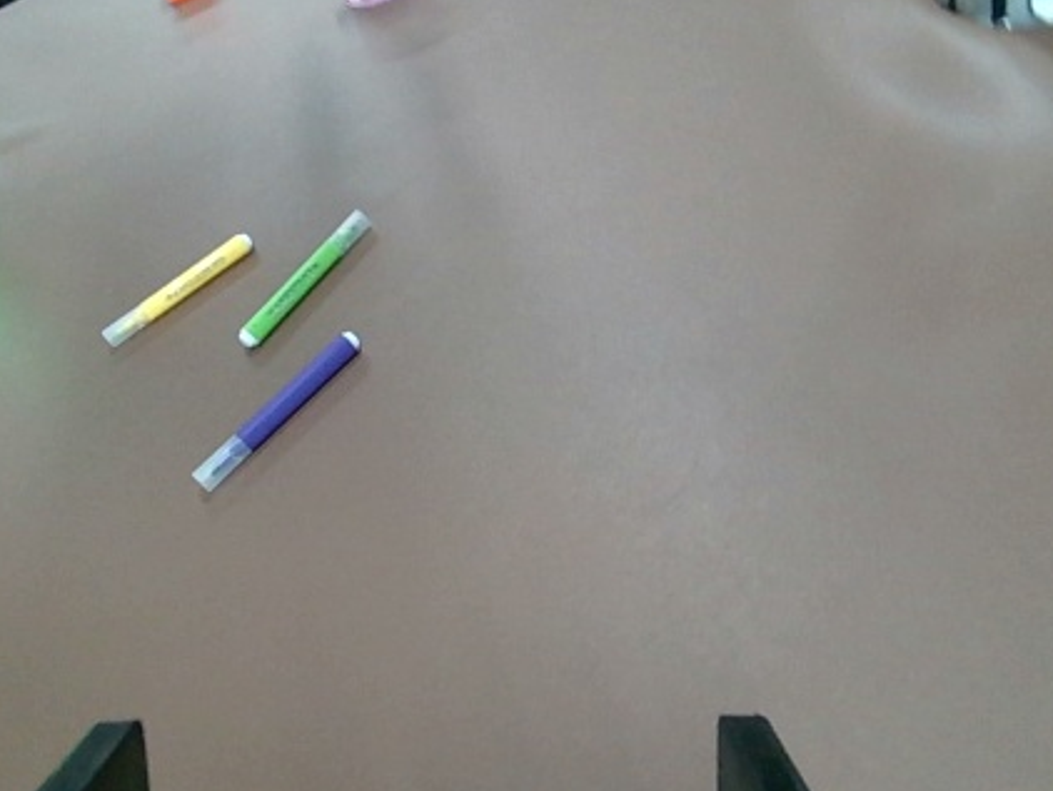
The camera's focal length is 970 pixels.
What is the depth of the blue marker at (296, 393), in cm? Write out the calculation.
Real size ~ 13.0 cm
Edges: (199, 484), (356, 337)
Apparent size = sqrt((356 - 199)**2 + (484 - 337)**2) = 215 px
Depth = focal length * real size / apparent size = 970 * 13.0 / 215 = 58.7 cm
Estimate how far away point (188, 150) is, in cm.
91.8
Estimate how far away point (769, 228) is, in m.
0.56
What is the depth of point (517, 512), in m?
0.49
